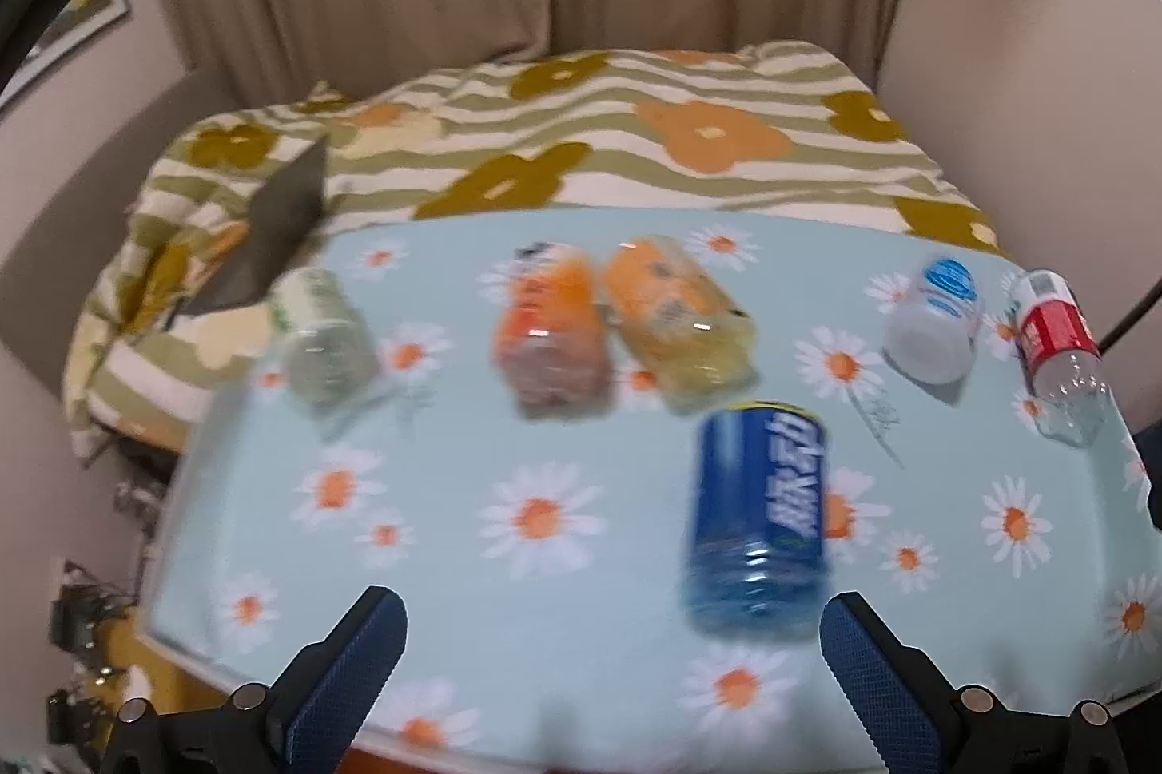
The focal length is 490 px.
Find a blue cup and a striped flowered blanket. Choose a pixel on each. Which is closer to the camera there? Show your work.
Blue cup: pixel (760, 519), depth ≈ 18.3 cm
Striped flowered blanket: pixel (620, 140), depth ≈ 71.9 cm
Compare the depths: 18.3 < 71.9
Closer: blue cup
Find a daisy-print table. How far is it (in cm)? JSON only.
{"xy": [460, 603], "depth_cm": 23.5}
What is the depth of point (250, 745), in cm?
5.0
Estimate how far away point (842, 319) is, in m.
0.309
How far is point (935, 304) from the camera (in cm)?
23.8
